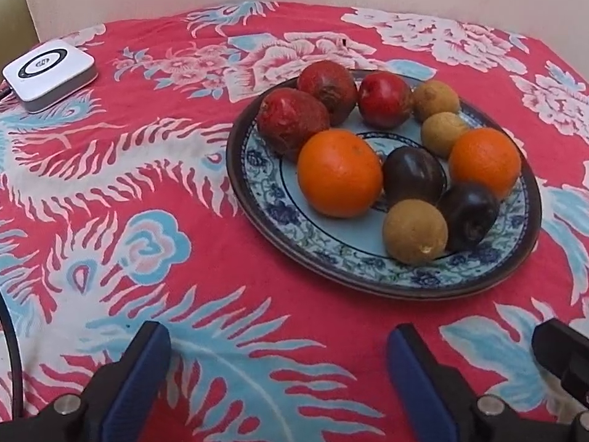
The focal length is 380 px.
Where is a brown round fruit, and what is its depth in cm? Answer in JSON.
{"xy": [414, 232], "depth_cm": 12.3}
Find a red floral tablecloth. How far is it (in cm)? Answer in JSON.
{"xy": [58, 203], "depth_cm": 16.1}
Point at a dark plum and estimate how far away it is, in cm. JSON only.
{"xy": [469, 209], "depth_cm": 12.7}
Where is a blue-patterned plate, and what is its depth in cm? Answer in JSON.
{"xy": [341, 249], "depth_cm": 14.0}
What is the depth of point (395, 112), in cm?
17.2
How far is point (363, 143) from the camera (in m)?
0.139
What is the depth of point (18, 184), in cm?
16.6
